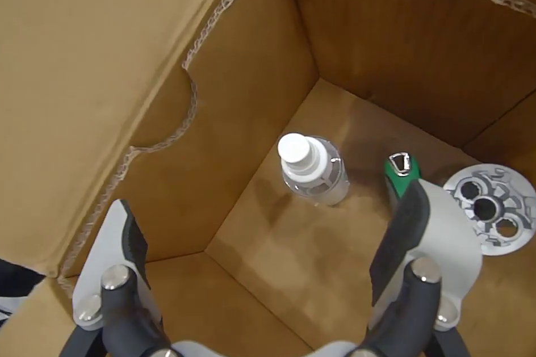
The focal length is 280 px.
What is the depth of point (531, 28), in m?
0.100
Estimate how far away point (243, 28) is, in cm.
15.6
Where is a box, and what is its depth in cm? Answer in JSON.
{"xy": [135, 41], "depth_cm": 12.8}
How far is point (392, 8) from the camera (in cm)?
13.8
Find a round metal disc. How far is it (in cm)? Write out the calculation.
Pixel: (501, 203)
Edge pixels: (475, 165), (523, 245)
Span in the image = √((523 - 475)² + (245 - 165)²) = 93 px
True span ≈ 5.7 cm
Distance from the camera = focal length · true span / span in the image = 280 · 5.7 / 93 = 17.2 cm
